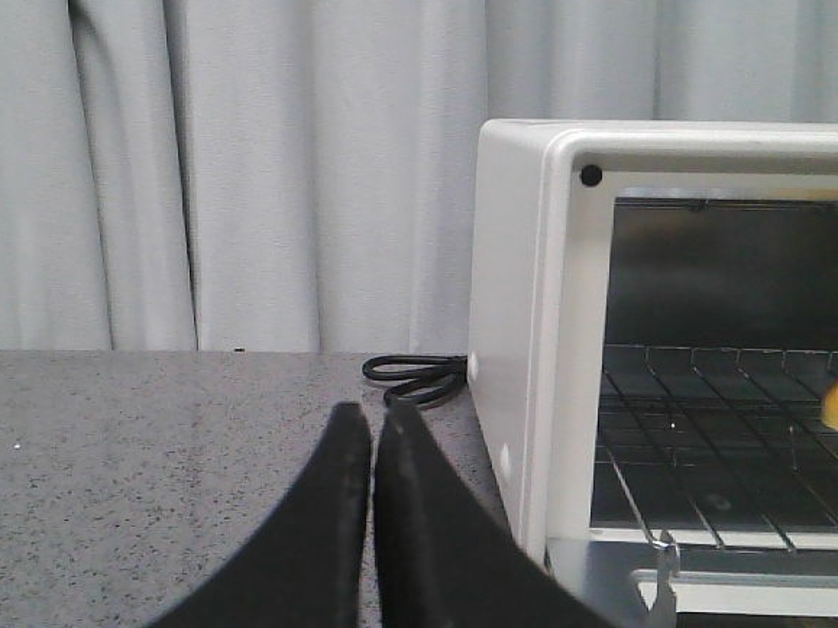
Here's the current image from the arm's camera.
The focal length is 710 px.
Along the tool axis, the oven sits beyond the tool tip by 282 mm.
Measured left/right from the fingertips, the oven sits 169 mm right.
